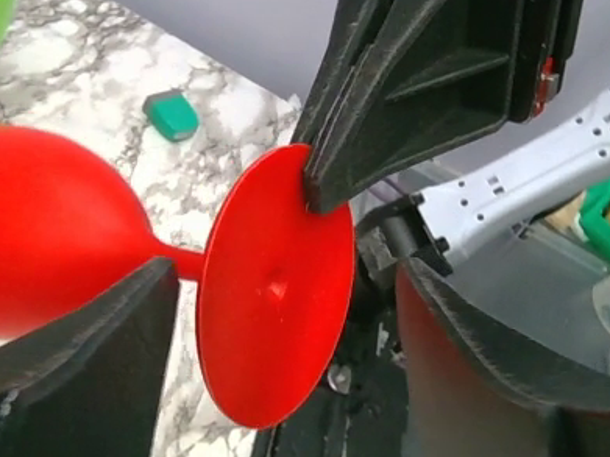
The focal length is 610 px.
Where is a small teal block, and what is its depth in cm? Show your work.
Location: (169, 109)
Opposite edges: (155, 94), (189, 136)
Size in the image = sqrt((189 - 155)**2 + (136 - 94)**2) = 54 px
Actual size ~ 5.9 cm
Depth = focal length * actual size / size in the image = 610 * 5.9 / 54 = 66.6 cm
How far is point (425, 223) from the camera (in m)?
0.514
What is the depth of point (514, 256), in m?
0.842
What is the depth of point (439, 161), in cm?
88.1
